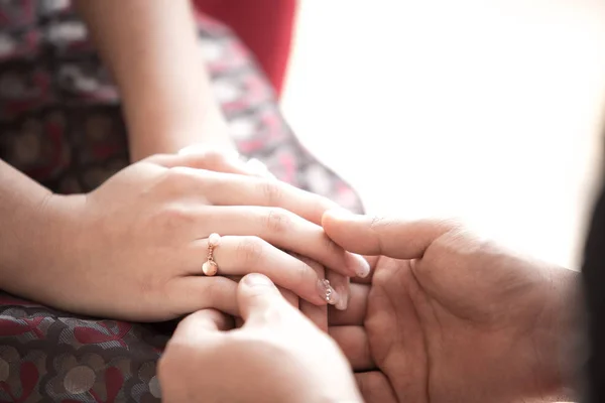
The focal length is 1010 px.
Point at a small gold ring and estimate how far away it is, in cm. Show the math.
Pixel: (210, 261)
Edge pixels: (209, 276), (215, 233)
Span in pixels = √((215 − 209)² + (276 − 233)²) = 43 px
Physical span ≈ 1.8 cm
Distance = focal length × physical span ÷ span in pixels = 1010 × 1.8 ÷ 43 = 42.3 cm
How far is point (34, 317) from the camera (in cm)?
40.1
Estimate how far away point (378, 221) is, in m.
0.42
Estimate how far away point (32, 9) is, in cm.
49.0
